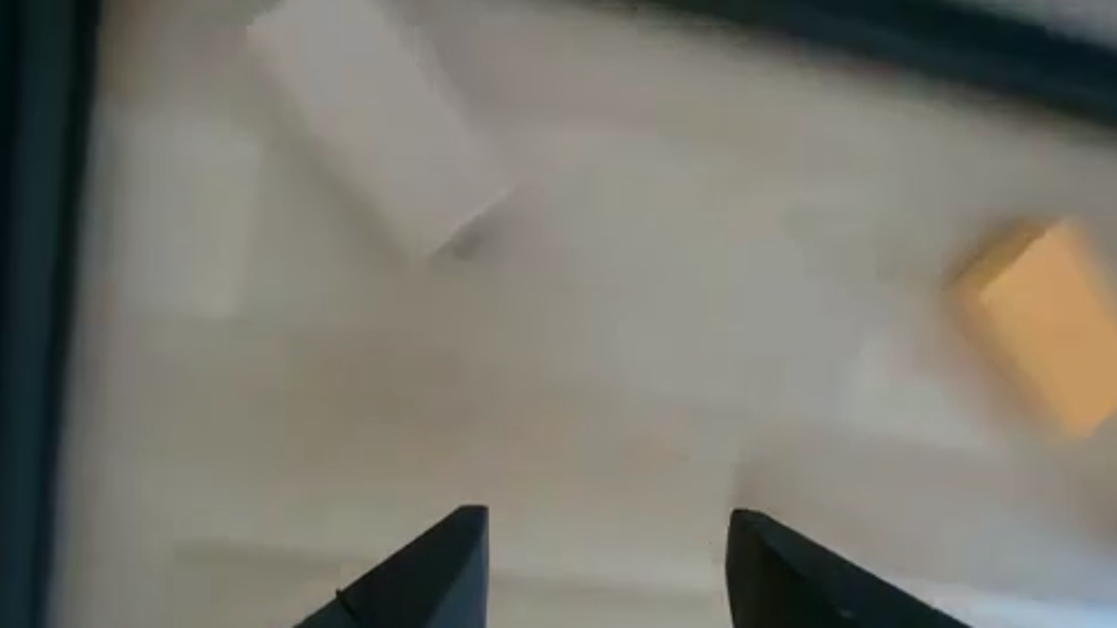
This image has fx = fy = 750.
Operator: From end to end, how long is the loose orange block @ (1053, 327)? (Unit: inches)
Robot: Roughly 2.7 in at its longest.
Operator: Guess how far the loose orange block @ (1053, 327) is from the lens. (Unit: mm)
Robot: About 230 mm.
